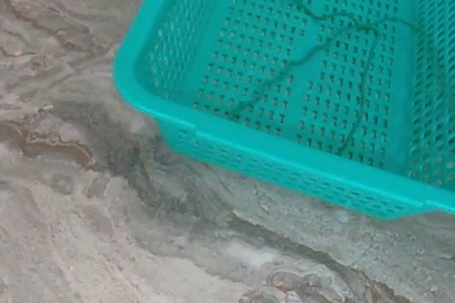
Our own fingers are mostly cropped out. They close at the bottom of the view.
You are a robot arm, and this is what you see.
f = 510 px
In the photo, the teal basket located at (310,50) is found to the right of the gripper.
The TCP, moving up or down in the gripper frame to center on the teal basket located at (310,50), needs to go 0.086 m down.
